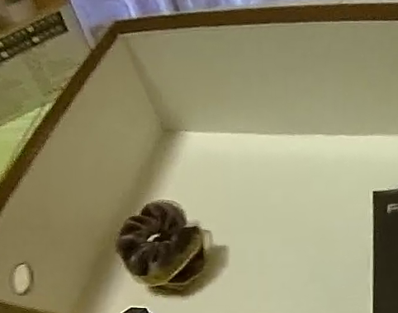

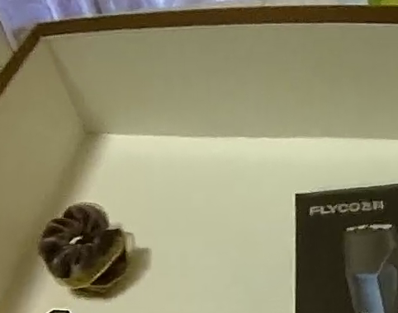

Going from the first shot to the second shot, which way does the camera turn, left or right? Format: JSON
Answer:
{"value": "right"}
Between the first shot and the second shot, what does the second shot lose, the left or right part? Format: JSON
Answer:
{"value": "left"}
